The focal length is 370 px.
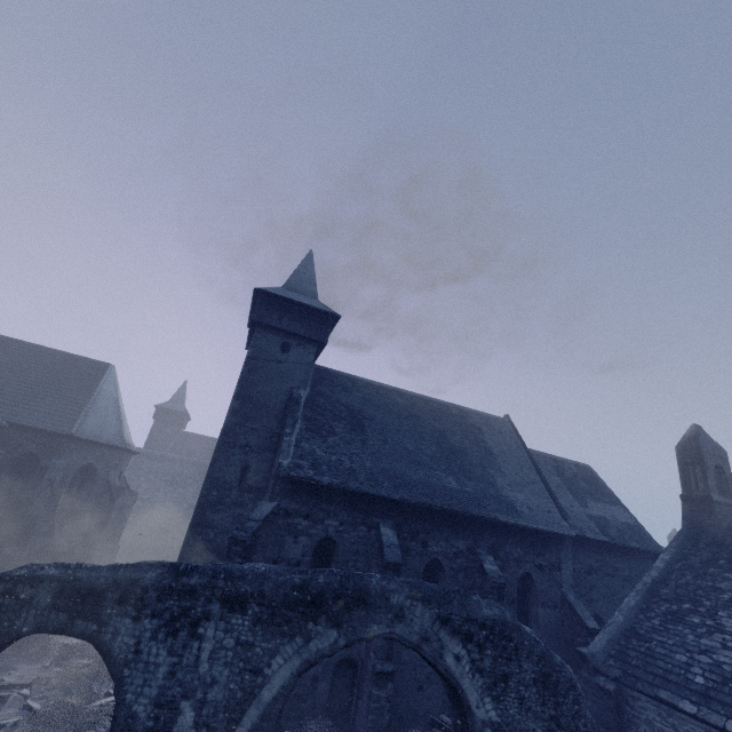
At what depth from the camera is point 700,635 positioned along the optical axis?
1196cm

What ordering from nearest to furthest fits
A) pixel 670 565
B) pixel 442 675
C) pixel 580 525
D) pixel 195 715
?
pixel 195 715 → pixel 442 675 → pixel 670 565 → pixel 580 525

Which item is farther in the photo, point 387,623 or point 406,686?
point 406,686

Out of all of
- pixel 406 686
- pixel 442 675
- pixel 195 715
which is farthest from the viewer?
pixel 406 686

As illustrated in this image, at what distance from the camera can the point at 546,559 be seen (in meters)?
15.7

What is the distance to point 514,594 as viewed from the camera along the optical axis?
48.2 feet

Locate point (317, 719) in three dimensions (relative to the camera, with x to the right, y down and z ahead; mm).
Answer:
(-1494, 10881, 11250)

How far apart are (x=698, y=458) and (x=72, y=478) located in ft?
99.6

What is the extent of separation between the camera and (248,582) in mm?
8523

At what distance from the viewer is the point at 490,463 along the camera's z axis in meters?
18.2

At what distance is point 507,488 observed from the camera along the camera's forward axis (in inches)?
675

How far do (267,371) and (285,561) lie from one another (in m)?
8.01

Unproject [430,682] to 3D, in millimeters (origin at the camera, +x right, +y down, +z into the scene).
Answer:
(2235, 10936, 12656)

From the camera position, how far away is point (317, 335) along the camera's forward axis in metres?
18.2

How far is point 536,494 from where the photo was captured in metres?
17.6

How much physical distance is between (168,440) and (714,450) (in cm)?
5241

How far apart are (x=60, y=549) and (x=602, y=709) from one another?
921 inches

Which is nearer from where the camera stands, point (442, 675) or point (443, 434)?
point (442, 675)

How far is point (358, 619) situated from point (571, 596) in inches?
450

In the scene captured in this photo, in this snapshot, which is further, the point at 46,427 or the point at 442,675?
the point at 46,427

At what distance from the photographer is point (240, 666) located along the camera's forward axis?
7.95 metres

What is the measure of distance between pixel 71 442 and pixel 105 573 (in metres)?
14.1

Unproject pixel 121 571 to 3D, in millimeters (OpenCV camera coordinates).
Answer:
(-5348, 4496, 8016)
